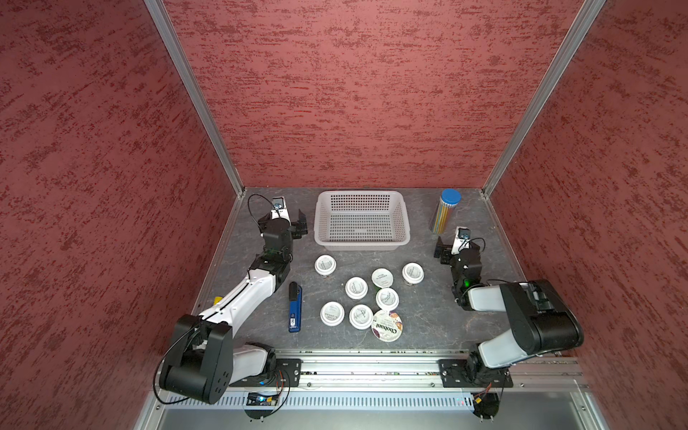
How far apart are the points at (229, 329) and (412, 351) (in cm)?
60.3
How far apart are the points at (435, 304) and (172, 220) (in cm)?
89.8
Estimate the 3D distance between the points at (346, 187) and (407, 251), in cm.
43.6
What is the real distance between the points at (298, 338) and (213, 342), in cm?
44.9
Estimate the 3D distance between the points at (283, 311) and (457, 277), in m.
0.57
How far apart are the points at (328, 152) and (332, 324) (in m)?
0.68
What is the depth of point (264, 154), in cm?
112.6
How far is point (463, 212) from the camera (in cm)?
115.2
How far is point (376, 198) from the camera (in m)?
1.10
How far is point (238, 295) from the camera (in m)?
0.52
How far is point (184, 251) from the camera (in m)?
0.86
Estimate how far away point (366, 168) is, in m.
1.19
